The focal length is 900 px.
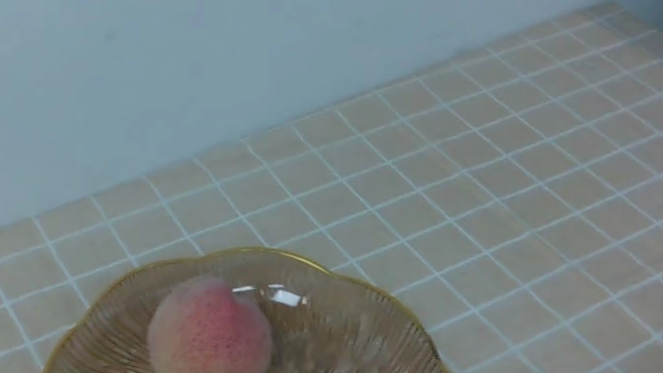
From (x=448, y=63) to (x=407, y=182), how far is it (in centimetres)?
19.0

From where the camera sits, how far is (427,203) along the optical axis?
0.732 metres

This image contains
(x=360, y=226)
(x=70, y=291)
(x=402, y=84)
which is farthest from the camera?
(x=402, y=84)

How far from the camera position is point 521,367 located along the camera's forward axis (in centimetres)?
61.8

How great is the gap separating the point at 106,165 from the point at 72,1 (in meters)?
0.151

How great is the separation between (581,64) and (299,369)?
1.640ft

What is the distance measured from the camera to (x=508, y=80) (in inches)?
34.81

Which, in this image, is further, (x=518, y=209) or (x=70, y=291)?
(x=518, y=209)

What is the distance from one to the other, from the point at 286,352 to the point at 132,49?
228 millimetres

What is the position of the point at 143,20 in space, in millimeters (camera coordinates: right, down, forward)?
(-125, -111, 597)

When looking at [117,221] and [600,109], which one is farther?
[600,109]

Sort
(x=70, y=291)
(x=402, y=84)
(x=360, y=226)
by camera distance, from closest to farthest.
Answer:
(x=70, y=291), (x=360, y=226), (x=402, y=84)

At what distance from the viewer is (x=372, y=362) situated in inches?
21.52

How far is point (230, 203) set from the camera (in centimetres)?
69.6

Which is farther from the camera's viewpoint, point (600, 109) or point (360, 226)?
point (600, 109)

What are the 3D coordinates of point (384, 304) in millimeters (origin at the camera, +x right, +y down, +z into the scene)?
(32, 72, 558)

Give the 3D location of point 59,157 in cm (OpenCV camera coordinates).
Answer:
(-19.2, -2.1, 62.6)

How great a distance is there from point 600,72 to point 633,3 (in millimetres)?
157

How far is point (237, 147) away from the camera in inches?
29.42

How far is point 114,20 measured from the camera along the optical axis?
1.907 feet

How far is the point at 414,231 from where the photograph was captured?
27.73 inches

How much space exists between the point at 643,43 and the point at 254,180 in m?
0.473

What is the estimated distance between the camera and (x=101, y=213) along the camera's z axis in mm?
662
